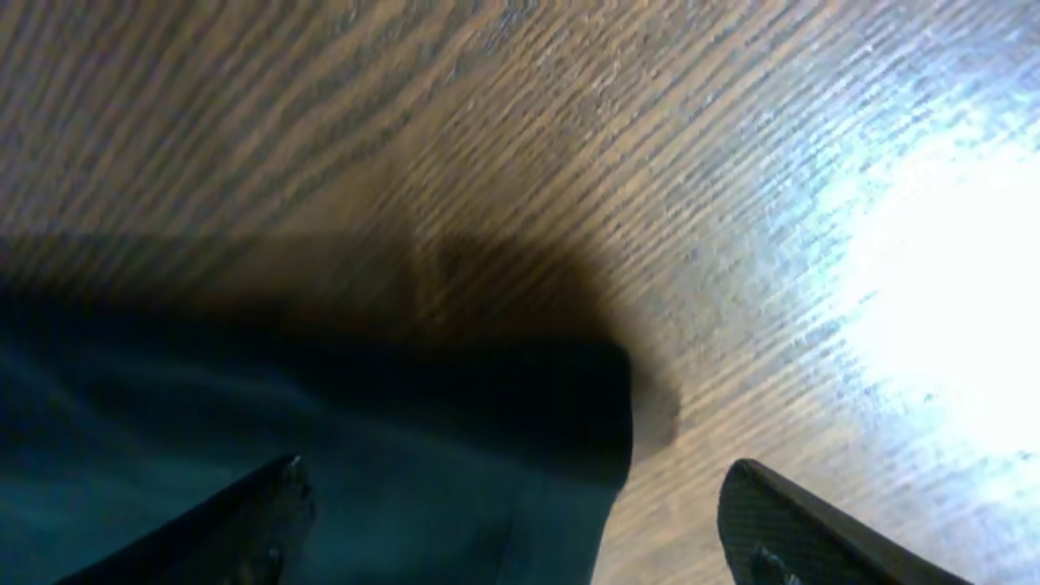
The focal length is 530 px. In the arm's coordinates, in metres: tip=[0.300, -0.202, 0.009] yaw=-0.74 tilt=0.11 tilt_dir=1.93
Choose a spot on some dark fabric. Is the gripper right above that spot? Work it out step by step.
Dark fabric: pixel (463, 446)
Spot straight below the gripper: (522, 432)
Error right in the image: about -0.012 m
Error up in the image: about -0.004 m
Image right, in the arm's axes = (cos(yaw), sin(yaw)) = (cos(-0.74), sin(-0.74)) = (0.738, -0.674)
Image up, in the arm's axes = (-sin(yaw), cos(yaw)) = (0.674, 0.738)
Move = error right * image right + error up * image up = -0.012 * (0.738, -0.674) + (-0.004) * (0.674, 0.738) = (-0.012, 0.005) m
New position = tip + move = (0.300, -0.202) + (-0.012, 0.005) = (0.288, -0.197) m
Length of the move = sqrt((-0.012)^2 + 0.005^2) = 0.013 m
Lined up (within 0.02 m)? 0.013 < 0.02, so yes
